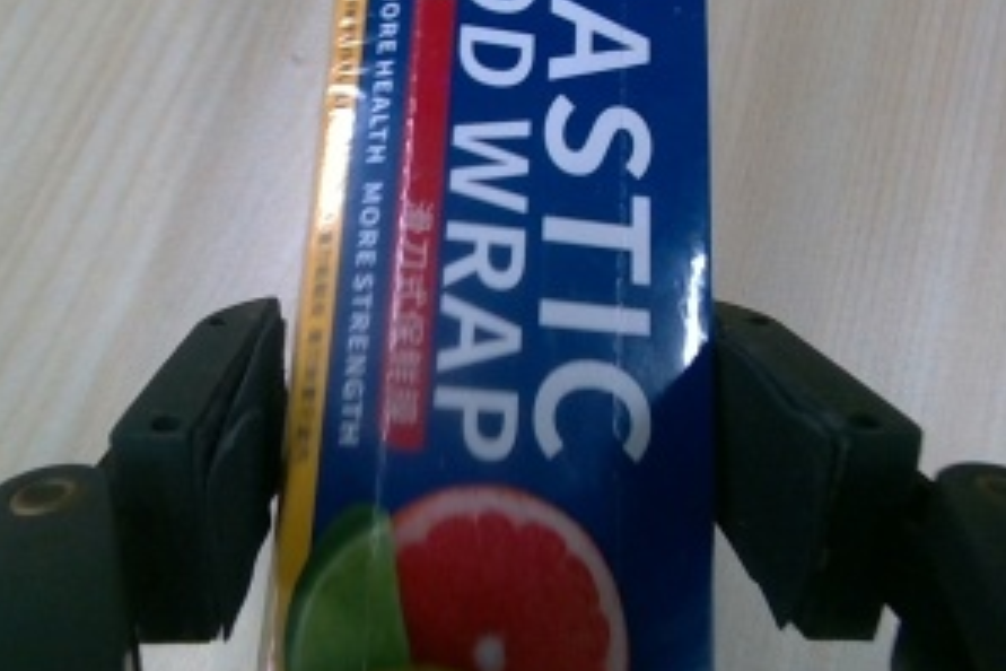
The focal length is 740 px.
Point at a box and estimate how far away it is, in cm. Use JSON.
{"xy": [496, 530], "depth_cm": 7.6}
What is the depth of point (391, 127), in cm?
8.6
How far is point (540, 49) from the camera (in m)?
0.089
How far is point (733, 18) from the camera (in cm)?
15.5
